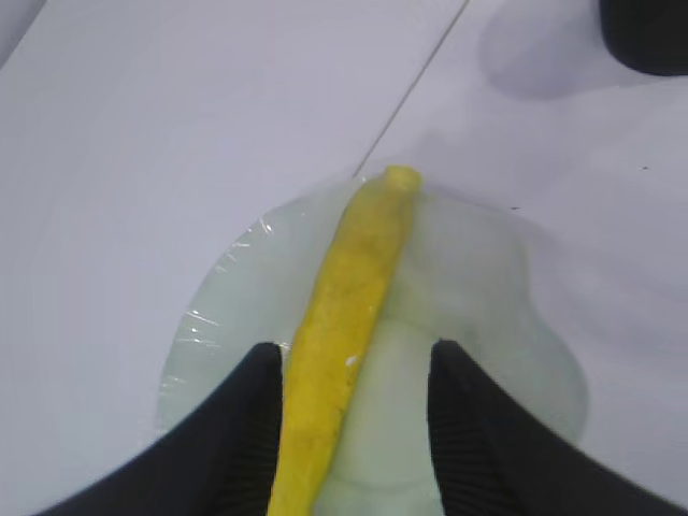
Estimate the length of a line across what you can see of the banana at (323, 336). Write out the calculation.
Actual size: about 3.7 cm
Edges: (299, 328), (367, 351)
Size in pixels = sqrt((367 - 299)^2 + (351 - 328)^2) = 72 px
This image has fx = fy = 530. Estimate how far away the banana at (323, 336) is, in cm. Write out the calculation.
Depth = focal length * actual size / size in pixels = 530 * 3.7 / 72 = 27.2 cm
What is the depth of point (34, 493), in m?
0.379
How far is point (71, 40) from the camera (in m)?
0.575
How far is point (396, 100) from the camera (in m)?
0.345
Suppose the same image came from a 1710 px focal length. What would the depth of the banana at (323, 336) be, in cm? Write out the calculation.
Depth = focal length * actual size / size in pixels = 1710 * 3.7 / 72 = 87.9 cm
